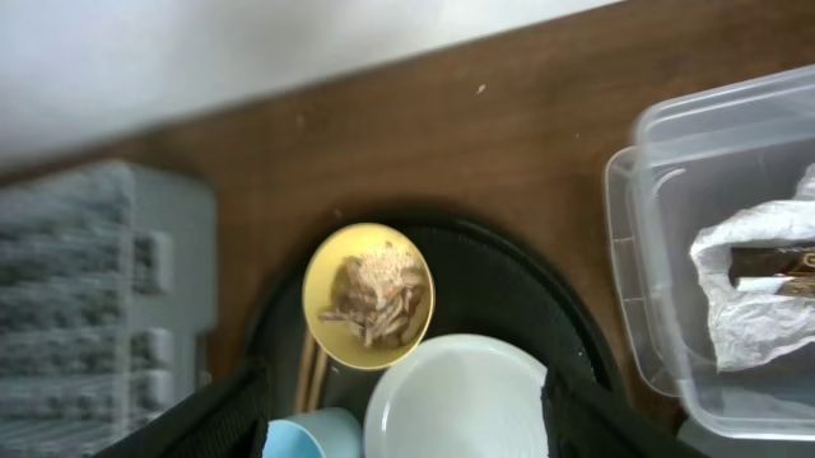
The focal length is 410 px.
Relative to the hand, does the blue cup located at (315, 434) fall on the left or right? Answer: Left
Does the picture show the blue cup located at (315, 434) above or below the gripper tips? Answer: Below
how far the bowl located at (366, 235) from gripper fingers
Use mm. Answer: About 280 millimeters
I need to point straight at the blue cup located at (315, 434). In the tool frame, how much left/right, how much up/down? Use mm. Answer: 68 millimeters left, 199 millimeters down
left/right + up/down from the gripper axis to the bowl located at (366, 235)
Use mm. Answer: 36 millimeters left, 89 millimeters down
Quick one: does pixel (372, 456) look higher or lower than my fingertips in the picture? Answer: Lower
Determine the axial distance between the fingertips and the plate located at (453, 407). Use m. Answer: About 0.187 meters
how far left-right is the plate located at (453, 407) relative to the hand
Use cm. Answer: 4.2 centimeters right
